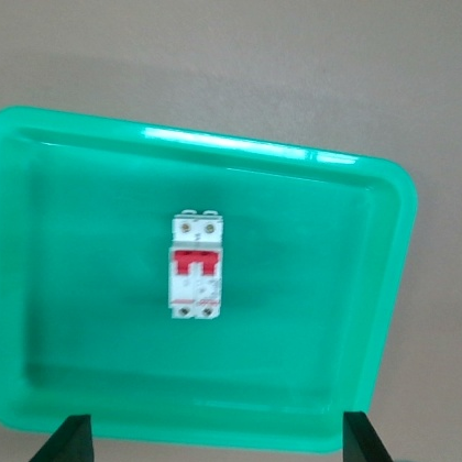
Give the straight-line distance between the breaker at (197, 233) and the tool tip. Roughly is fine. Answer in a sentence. The breaker at (197, 233) lies roughly 17 cm from the fingertips.
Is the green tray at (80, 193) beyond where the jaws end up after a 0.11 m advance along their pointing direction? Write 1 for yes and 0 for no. 1
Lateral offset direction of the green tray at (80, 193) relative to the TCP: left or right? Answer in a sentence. Horizontally, the green tray at (80, 193) is offset from the gripper to the left.
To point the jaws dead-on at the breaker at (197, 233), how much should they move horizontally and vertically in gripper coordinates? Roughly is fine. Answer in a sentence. To center the breaker at (197, 233) on the tool axis, the gripper moves 2 cm to the left and 7 cm up.
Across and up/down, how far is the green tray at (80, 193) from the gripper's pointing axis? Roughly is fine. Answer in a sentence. Aligning the claw with the green tray at (80, 193) in the gripper's own frame takes 12 cm to the left and 10 cm up.
